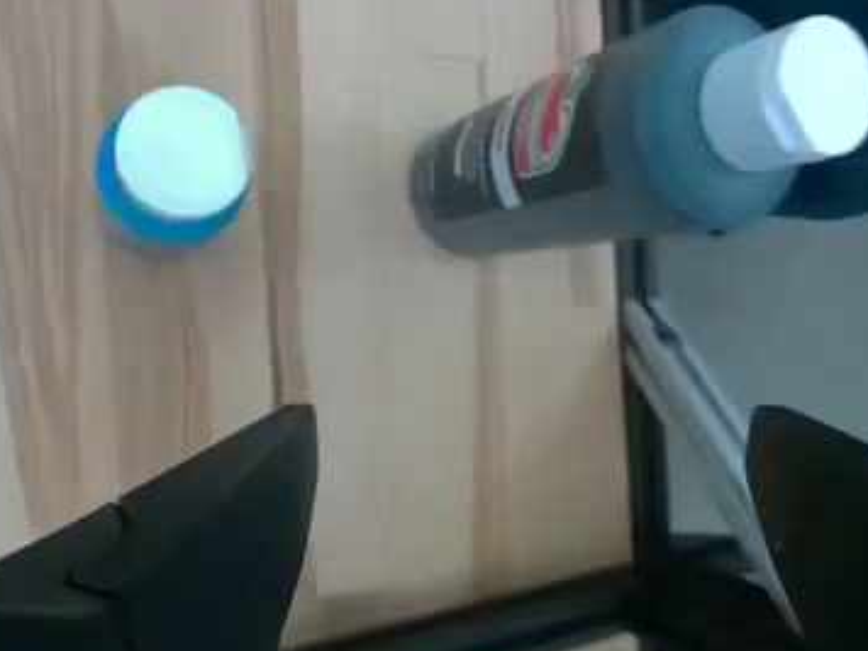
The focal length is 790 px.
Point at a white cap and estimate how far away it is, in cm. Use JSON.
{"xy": [791, 93], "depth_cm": 14.8}
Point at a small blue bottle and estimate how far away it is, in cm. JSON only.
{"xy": [176, 167], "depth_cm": 15.8}
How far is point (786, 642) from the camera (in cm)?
24.9
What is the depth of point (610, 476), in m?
0.324
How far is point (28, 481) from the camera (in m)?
0.232
